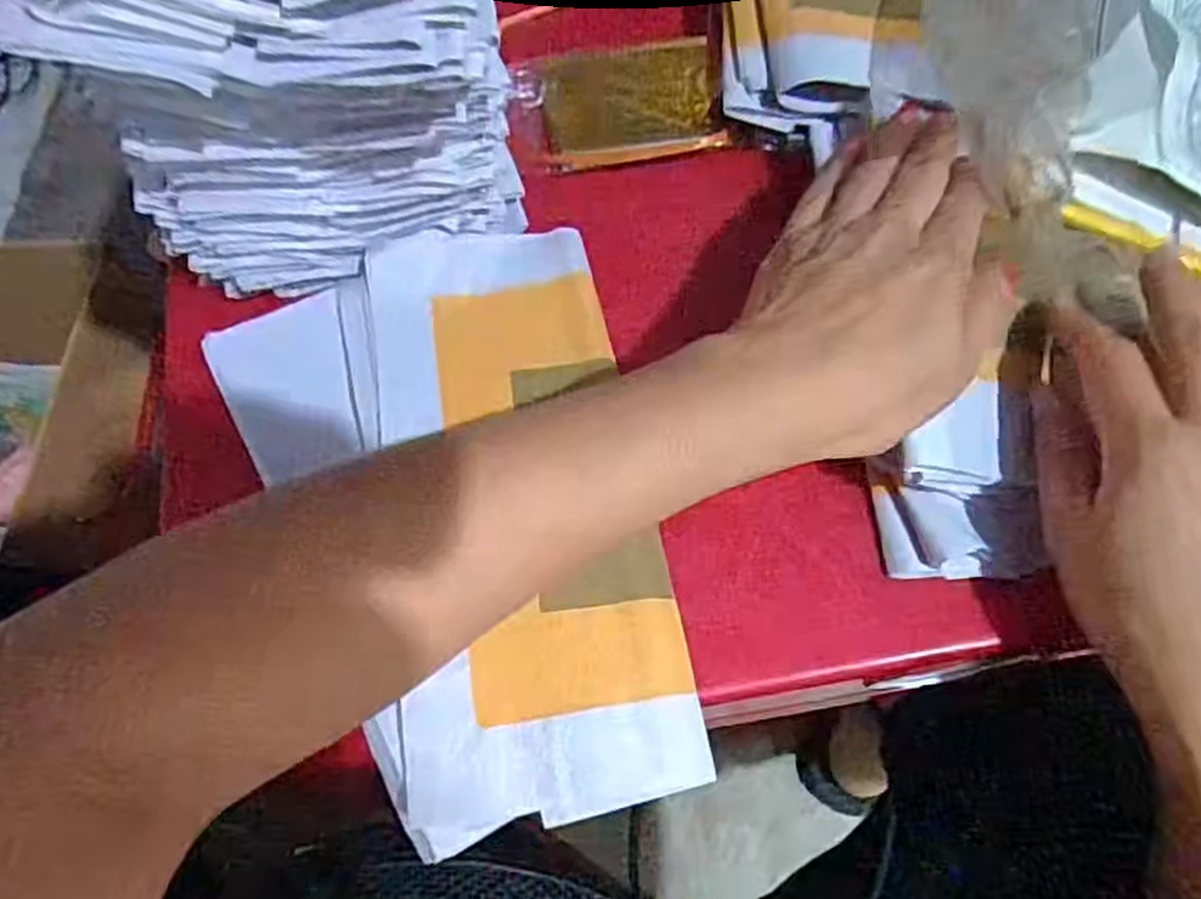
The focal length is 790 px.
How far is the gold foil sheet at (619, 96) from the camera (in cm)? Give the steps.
Endpoints: (509, 120), (716, 89)
Actual size ≈ 10.8 cm
Apparent size = √((716 - 509)² + (120 - 89)²) = 209 px
Depth = focal length · actual size / apparent size = 790 · 10.8 / 209 = 40.8 cm
